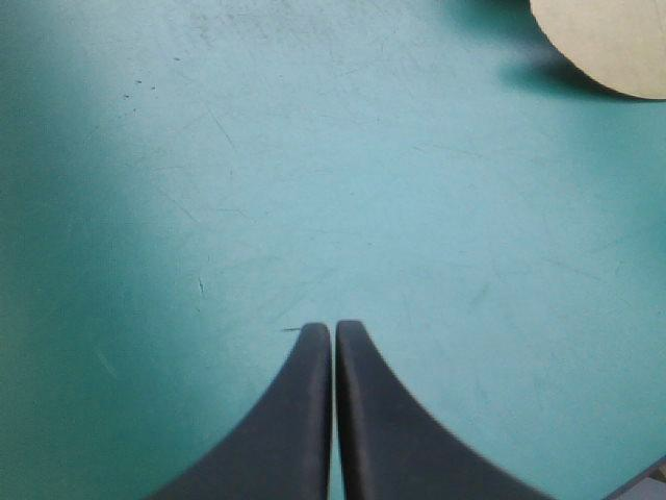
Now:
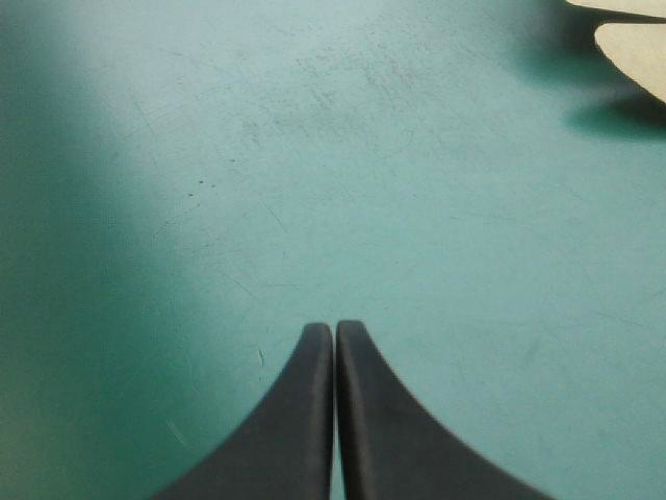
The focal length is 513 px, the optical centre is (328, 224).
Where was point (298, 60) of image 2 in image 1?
out of view
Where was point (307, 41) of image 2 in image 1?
out of view
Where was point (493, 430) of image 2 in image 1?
[433, 373]
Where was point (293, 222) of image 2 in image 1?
[244, 139]
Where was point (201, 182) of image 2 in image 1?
[139, 82]
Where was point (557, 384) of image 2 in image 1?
[500, 330]
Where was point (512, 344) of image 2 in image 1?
[461, 287]
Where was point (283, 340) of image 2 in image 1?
[226, 270]
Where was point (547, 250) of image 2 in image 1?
[508, 191]
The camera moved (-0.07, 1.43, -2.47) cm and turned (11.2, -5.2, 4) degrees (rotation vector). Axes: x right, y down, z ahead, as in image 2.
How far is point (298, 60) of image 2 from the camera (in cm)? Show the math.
In image 1: out of view, so can't triangulate
Depth by eye ≈ 47.2 cm
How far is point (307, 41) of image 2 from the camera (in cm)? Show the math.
In image 1: out of view, so can't triangulate
Depth by eye ≈ 49.2 cm
